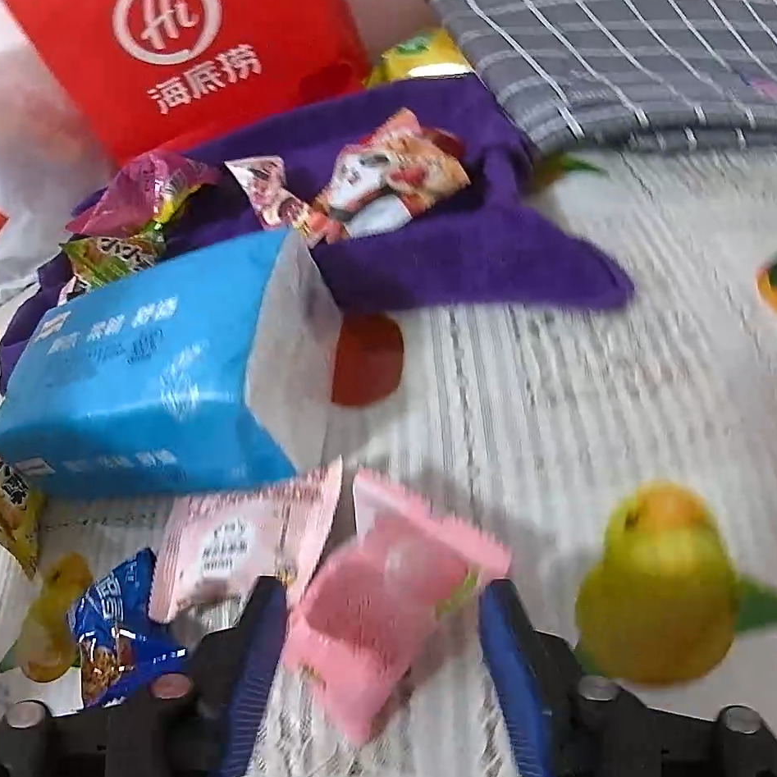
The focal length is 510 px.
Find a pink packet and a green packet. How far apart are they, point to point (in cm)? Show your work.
Pink packet: at (364, 619), depth ≈ 12.8 cm
Green packet: at (100, 260), depth ≈ 24.6 cm
Offset across the image ≈ 22.7 cm
Depth offset = 24.6 - 12.8 = 11.8 cm
Total distance = √(offset across the image² + depth offset²) = √(22.7² + 11.8²) = 25.6 cm
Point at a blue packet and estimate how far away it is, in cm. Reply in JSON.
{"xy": [127, 649], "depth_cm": 15.6}
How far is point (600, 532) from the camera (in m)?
0.147
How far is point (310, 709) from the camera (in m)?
0.143
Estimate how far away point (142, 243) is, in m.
0.268
